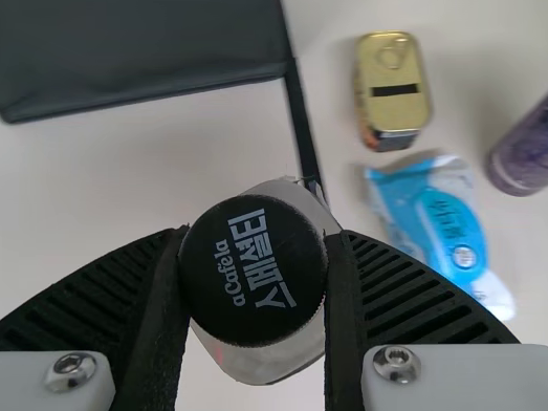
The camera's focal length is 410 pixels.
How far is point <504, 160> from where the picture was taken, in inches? I'd estimate 13.5 inches.
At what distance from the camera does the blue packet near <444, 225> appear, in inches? Estimated at 11.8 inches.
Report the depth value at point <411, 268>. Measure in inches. It's 3.7 inches away.
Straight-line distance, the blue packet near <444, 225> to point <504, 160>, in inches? I get 3.8 inches.
